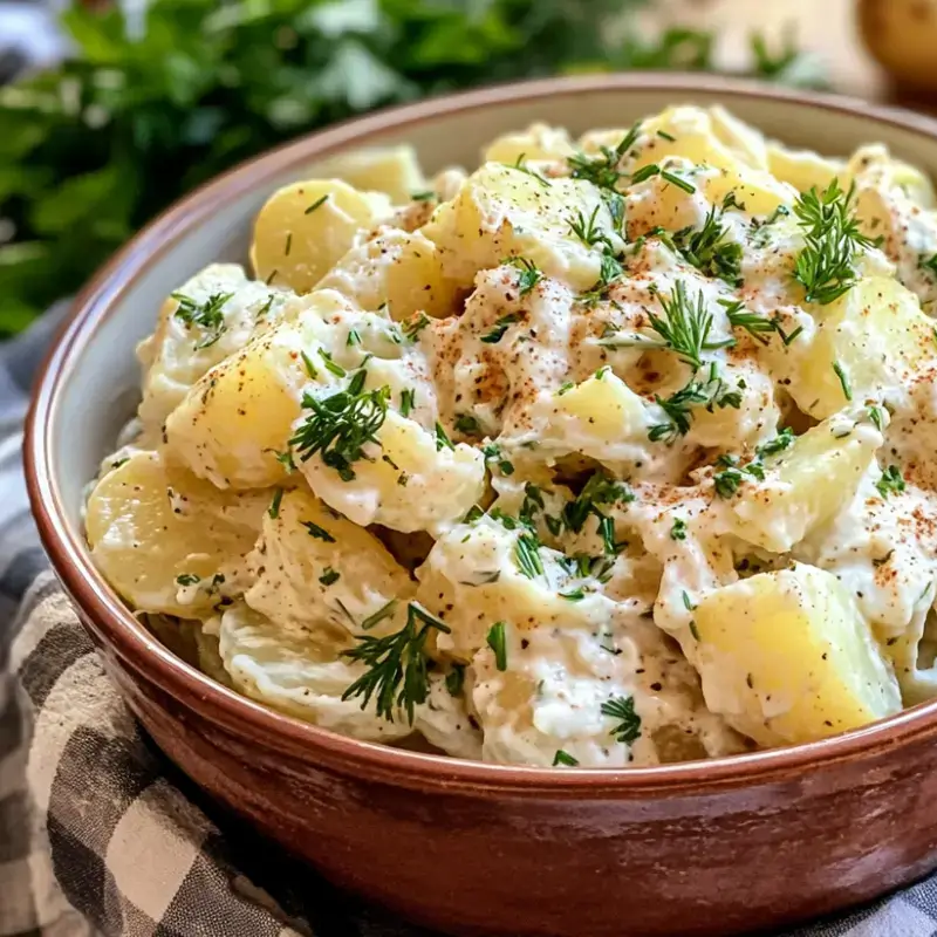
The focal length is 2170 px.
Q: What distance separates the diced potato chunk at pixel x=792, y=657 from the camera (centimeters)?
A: 36.4 centimeters
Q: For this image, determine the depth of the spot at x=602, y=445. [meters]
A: 0.386 meters
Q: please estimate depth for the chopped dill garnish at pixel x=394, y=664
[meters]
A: 0.378 meters
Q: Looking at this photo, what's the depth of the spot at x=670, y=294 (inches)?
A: 15.8 inches
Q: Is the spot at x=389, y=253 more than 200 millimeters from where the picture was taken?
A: Yep
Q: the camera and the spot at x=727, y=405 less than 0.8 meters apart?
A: Yep
